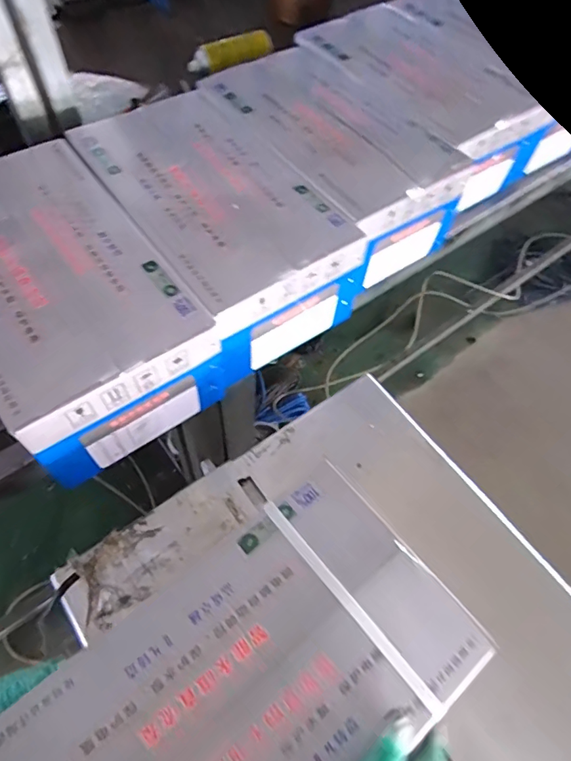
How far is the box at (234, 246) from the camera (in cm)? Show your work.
Opposite edges: (146, 105), (325, 331)
Real size ≈ 41.8 cm
Size in the image = √((325 - 146)² + (331 - 105)²) = 288 px
Focal length ≈ 490 px
Depth = focal length × real size / size in the image = 490 × 41.8 / 288 = 71.1 cm
